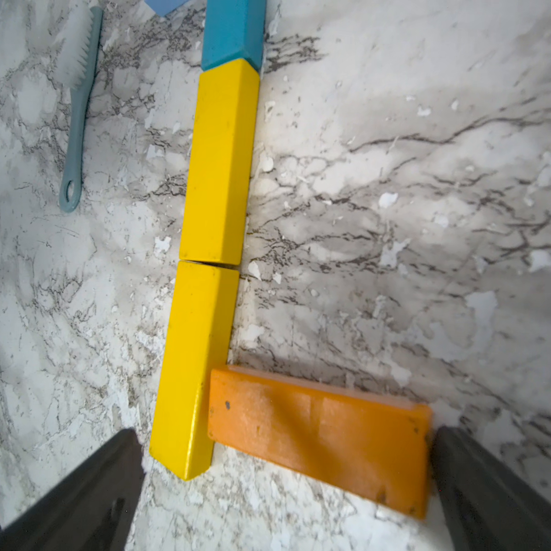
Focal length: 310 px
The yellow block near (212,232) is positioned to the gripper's left.
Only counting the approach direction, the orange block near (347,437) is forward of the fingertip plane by 7 mm.
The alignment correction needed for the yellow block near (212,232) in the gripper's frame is 33 mm left and 39 mm up.
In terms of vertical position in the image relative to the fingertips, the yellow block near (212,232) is further up.
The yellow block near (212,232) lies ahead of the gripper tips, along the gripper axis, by 74 mm.
